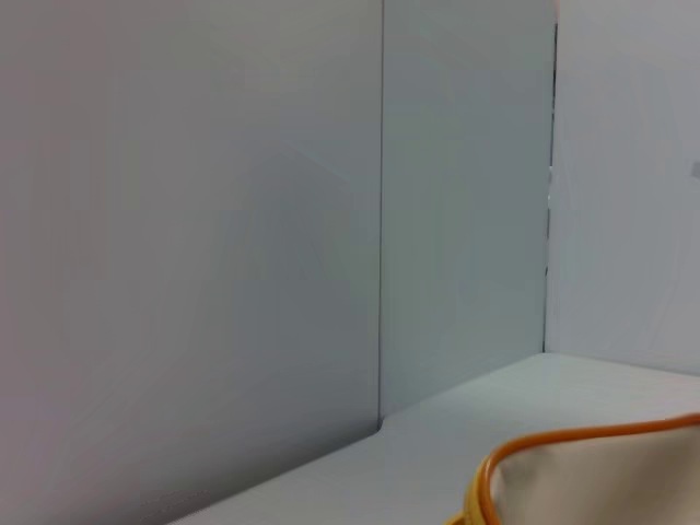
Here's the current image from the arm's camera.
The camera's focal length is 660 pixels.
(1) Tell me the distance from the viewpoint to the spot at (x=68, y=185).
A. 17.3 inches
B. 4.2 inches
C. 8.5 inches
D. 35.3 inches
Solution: A
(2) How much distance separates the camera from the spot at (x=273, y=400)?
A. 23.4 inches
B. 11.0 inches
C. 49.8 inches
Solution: A
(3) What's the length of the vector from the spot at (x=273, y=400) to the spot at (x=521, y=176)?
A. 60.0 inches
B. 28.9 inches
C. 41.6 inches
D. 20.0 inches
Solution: D
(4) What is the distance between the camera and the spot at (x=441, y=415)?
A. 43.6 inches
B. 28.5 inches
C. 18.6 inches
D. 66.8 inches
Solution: B
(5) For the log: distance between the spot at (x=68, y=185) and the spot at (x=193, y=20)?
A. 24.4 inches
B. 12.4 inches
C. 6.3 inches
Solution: C
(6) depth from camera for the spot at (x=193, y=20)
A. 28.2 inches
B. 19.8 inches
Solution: B
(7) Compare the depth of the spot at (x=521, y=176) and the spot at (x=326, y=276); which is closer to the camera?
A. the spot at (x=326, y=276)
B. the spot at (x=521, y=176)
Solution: A
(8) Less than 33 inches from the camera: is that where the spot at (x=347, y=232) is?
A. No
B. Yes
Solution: B
